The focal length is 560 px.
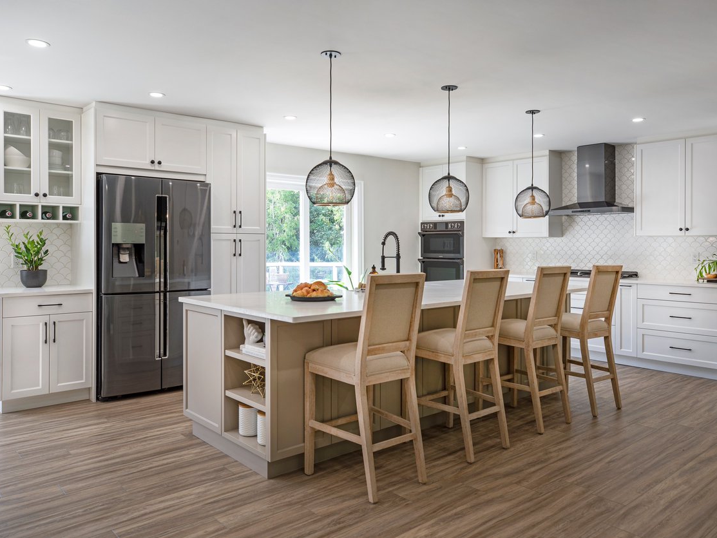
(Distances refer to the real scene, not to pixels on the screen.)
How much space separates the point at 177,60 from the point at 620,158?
4904 mm

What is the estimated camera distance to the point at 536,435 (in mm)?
3541

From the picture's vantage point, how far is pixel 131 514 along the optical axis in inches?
98.1

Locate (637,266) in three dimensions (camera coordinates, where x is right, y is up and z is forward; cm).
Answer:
(307, 3, 617)

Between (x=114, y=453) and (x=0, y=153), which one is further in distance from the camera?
(x=0, y=153)

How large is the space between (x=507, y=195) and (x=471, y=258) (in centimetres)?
90

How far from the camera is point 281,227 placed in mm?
6438

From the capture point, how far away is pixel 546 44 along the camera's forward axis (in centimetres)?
318

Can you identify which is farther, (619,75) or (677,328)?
(677,328)

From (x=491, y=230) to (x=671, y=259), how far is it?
6.81 feet

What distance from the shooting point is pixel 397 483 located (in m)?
2.80

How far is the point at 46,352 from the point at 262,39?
9.47ft

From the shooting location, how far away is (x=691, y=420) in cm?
392

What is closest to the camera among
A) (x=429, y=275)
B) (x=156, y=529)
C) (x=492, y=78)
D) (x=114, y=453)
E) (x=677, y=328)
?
(x=156, y=529)

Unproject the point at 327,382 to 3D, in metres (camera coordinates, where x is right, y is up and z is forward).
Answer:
(-0.17, -0.62, 3.05)

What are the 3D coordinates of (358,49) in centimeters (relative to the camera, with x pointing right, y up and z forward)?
(0, 128, 326)

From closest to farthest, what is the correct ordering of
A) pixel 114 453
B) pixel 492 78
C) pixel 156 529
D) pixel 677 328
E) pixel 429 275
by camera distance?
pixel 156 529 < pixel 114 453 < pixel 492 78 < pixel 677 328 < pixel 429 275

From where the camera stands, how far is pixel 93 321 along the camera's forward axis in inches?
174

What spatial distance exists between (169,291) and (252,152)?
5.11 ft

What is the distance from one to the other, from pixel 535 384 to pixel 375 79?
232cm

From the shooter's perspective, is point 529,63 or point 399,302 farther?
point 529,63

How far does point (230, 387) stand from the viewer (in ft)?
10.4

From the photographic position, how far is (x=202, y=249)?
15.9ft
